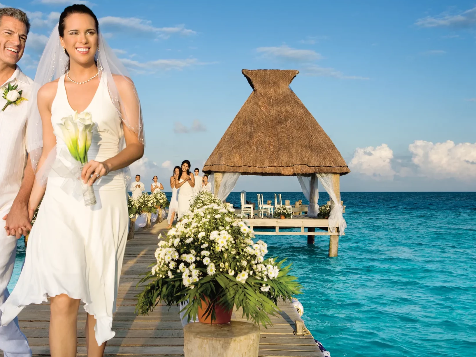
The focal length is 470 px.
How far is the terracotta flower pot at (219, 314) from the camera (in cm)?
321.7
